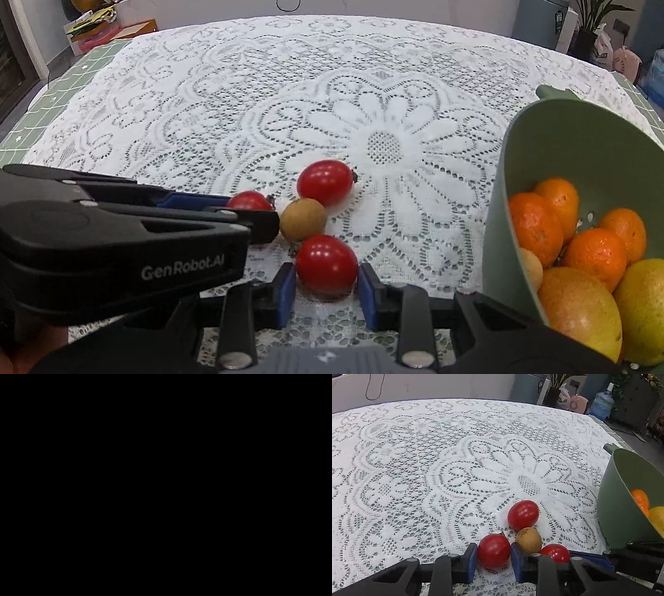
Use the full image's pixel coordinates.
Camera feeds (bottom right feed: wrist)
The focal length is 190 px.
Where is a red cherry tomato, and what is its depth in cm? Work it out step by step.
Location: (493, 551)
Opposite edges: (493, 533), (493, 570)
Size in the image = 570 - 533 = 37 px
Actual size: about 3.1 cm
Depth = focal length * actual size / size in the image = 190 * 3.1 / 37 = 15.9 cm
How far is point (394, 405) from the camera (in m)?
0.332
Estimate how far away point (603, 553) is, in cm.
14.5
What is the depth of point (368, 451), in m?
0.224
